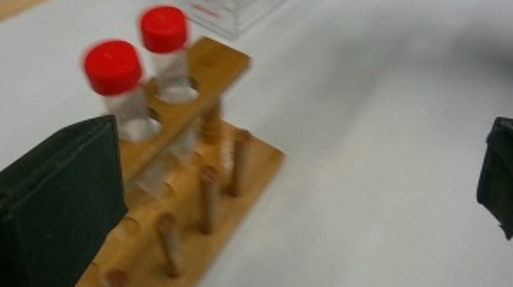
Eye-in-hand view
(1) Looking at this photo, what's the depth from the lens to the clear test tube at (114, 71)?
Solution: 13.5 centimeters
